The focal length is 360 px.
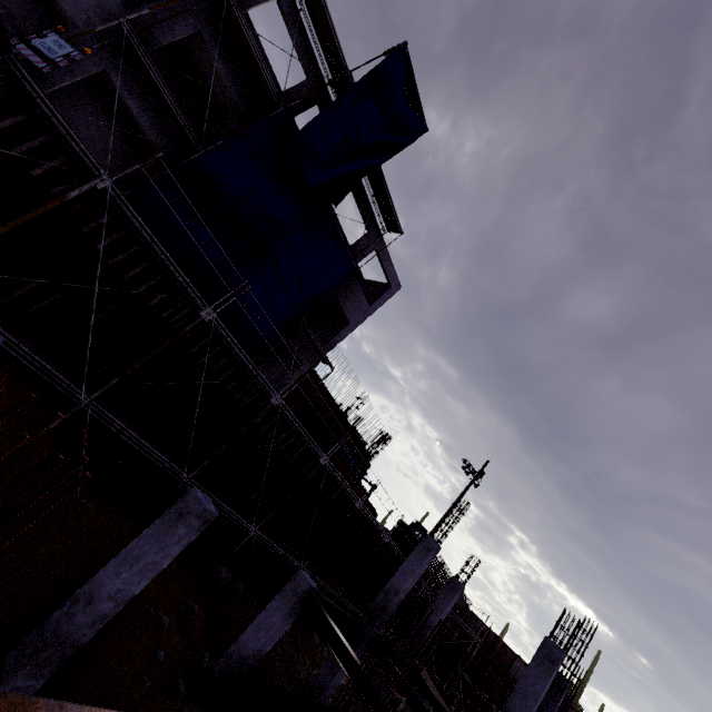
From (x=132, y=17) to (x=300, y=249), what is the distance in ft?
30.4

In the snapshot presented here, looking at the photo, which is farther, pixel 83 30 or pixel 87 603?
pixel 83 30

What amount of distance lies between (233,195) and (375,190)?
8791 millimetres

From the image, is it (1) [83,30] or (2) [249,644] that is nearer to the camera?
(2) [249,644]

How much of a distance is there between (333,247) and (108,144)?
435 inches

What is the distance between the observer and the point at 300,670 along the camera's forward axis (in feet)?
50.6

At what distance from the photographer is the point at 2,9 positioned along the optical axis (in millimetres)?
10352

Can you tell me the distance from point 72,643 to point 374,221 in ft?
69.0

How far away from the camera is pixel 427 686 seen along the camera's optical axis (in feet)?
51.0

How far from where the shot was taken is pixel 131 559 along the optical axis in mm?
7082

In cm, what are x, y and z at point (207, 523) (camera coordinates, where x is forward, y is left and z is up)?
(771, 322, -362)

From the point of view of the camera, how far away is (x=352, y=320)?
74.1 ft

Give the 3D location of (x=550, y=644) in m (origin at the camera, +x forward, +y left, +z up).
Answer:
(11.16, -6.09, -9.05)

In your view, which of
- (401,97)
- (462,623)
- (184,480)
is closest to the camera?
(184,480)

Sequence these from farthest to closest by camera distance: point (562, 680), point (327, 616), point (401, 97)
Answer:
1. point (401, 97)
2. point (562, 680)
3. point (327, 616)

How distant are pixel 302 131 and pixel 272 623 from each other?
17.9 metres

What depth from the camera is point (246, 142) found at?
14.4 meters

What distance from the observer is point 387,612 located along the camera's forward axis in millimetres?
13688

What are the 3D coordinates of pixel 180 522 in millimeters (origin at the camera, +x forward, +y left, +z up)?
(7312, 3599, -3416)

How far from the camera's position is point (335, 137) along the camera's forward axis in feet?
53.6

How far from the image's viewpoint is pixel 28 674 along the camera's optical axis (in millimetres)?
6332

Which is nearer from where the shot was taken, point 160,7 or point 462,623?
point 160,7

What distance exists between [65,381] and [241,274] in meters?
8.31
